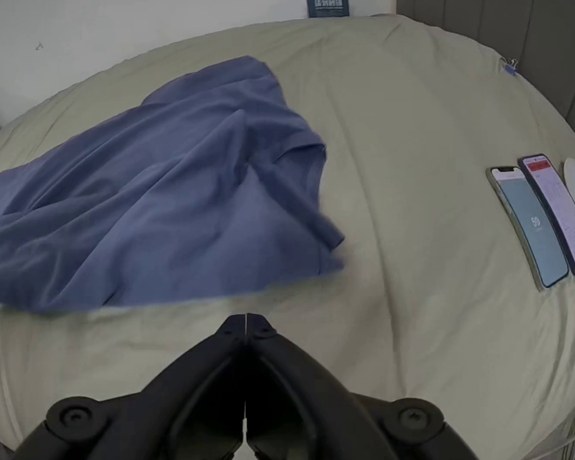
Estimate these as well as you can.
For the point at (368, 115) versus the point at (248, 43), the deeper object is the point at (248, 43).
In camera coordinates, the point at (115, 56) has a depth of 67.7 centimetres.
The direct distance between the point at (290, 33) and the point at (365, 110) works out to 41.8 centimetres.
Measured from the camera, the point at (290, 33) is 49.4 centimetres away.
